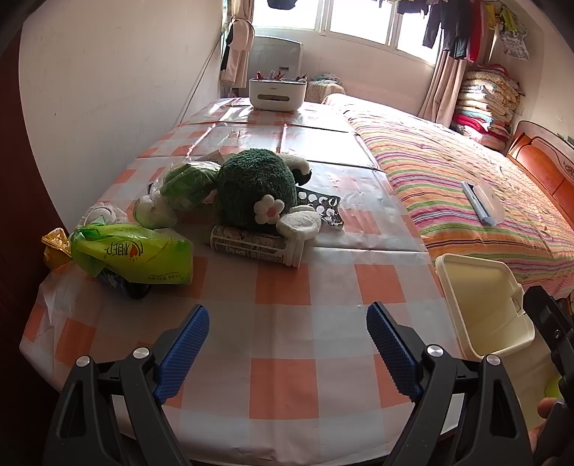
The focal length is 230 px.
Operator: Assess if pixel column 339, row 345 is at a larger distance from the camera than pixel column 466, row 138. Write 1 for yes and 0 for no.
Robot: 0
Operator: How far is the white organiser box at pixel column 277, row 93 from me, looking through this camera?
Robot: 69 cm
Operator: Find the checked tablecloth and give the pixel.
Robot: column 281, row 326
